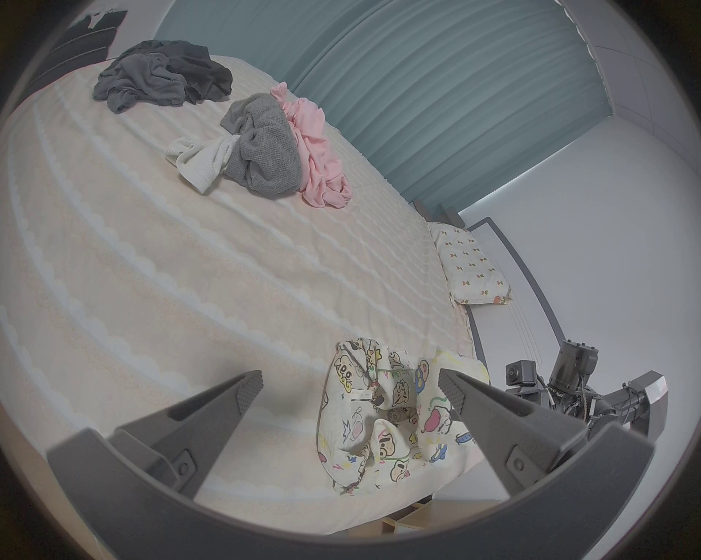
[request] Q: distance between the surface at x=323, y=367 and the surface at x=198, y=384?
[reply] 15.1 centimeters
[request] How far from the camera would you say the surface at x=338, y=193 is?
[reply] 43.4 centimeters
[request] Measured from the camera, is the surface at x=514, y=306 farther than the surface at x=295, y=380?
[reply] yes
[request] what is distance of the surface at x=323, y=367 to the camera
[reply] 23.8 centimeters
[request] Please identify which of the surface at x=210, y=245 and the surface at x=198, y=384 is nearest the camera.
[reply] the surface at x=198, y=384
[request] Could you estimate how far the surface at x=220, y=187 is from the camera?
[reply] 23.5 centimeters
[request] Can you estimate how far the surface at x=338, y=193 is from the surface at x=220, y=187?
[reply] 27.0 centimeters
